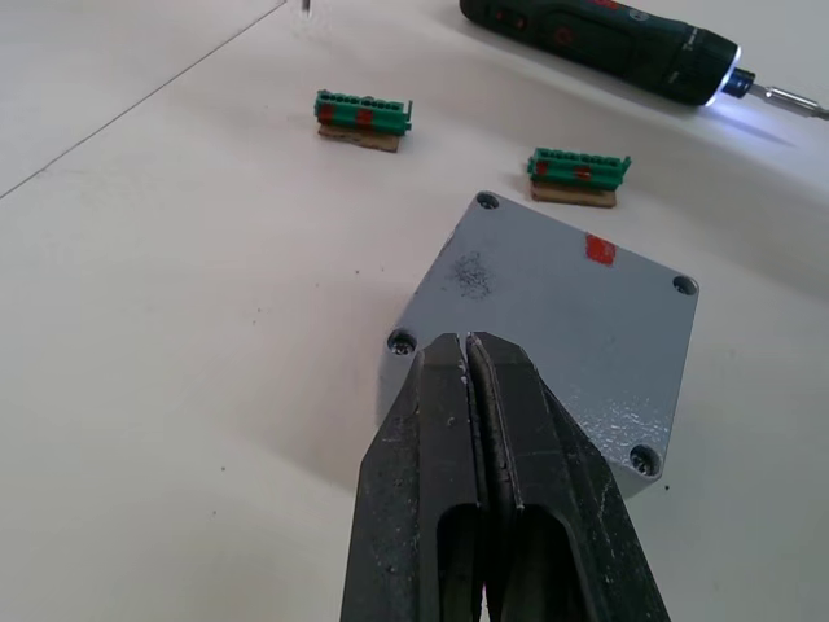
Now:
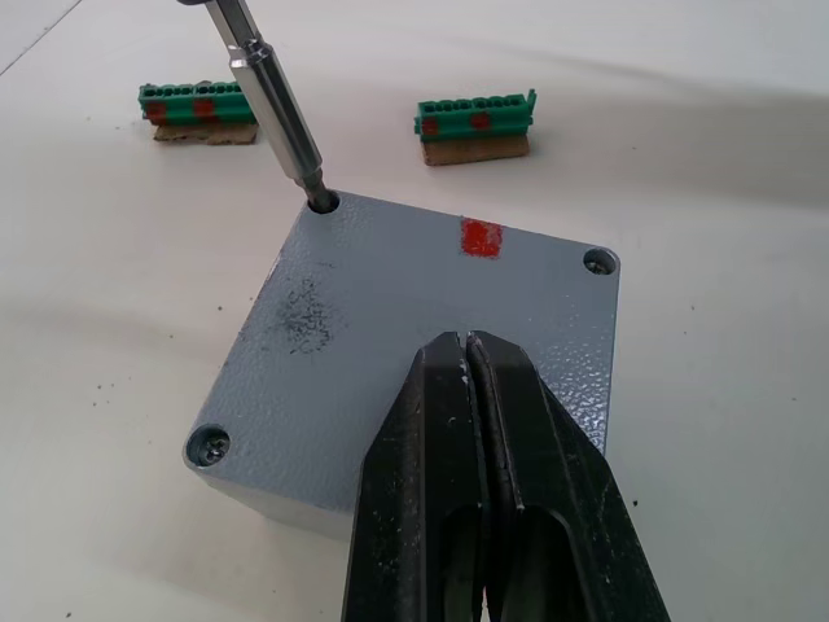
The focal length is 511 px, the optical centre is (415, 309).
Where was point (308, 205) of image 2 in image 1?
[477, 199]
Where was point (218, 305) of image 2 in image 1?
[356, 269]
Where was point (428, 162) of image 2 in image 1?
[533, 196]
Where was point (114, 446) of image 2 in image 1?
[270, 354]
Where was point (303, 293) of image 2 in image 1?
[472, 258]
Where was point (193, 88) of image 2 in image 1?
[359, 100]
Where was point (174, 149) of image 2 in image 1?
[333, 144]
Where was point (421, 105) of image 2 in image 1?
[538, 150]
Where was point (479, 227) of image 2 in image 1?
[599, 242]
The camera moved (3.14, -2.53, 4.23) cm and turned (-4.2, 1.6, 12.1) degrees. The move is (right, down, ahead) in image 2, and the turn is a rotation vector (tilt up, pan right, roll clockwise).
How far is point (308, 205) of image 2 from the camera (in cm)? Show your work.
Same point in image 1: (477, 199)
Lens distortion: small
Without the rotation = (477, 199) rotated by (4.2, -1.6, -12.1) degrees = (435, 150)
Parallax in x = 435 - 308 = 127 px
Pixels from centre = 435 - 415 = 20 px
Depth = (focal length × move right - pixels from centre × move ahead) / parallax = (511 × 3.14 - 20 × 4.23) / 127 = (1604.54 - 84.6) / 127 = 1519.94 / 127 = 12.0 cm
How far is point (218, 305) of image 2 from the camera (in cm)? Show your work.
Same point in image 1: (356, 269)
Lens distortion: small
Without the rotation = (356, 269) rotated by (4.2, -1.6, -12.1) degrees = (330, 246)
Parallax in x = 330 - 218 = 112 px
Pixels from centre = 330 - 415 = -85 px
Depth = (focal length × move right - pixels from centre × move ahead) / parallax = (511 × 3.14 - (-85) × 4.23) / 112 = (1604.54 - (-359.55)) / 112 = 1964.09 / 112 = 17.5 cm
